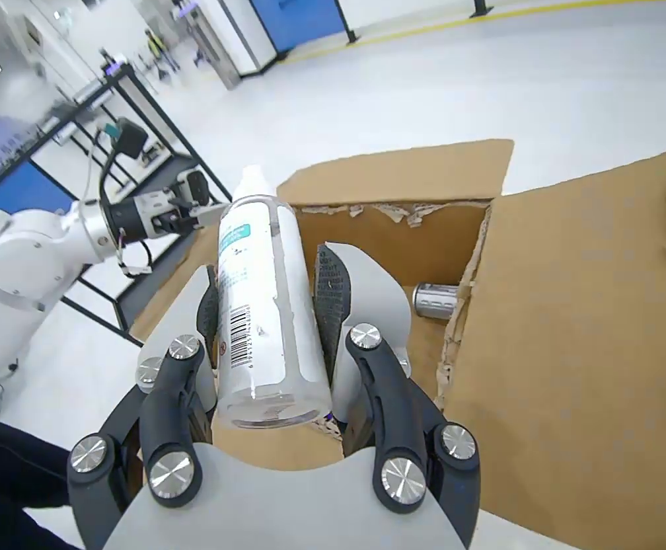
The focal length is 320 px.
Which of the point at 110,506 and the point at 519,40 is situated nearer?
the point at 110,506

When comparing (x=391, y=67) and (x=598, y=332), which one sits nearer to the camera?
(x=598, y=332)

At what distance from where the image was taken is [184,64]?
4122mm

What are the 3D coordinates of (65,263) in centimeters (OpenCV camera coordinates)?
(-32.5, -1.1, 34.1)

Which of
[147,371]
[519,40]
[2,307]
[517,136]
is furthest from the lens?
[519,40]

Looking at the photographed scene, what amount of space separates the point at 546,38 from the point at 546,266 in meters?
2.450

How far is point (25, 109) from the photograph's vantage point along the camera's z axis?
13.166 ft

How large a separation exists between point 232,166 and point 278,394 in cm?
297.7

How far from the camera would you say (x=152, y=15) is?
385.2 centimetres

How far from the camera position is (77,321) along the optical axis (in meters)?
2.204

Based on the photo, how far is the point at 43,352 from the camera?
216.0cm

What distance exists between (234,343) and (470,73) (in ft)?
8.132

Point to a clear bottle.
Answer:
(269, 324)

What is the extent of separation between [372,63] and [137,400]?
10.745 ft

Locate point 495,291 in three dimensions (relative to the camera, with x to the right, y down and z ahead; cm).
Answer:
(11.2, 1.3, 23.8)

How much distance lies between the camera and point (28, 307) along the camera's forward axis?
337 millimetres

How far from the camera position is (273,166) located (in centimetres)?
241.5

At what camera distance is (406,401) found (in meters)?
0.075
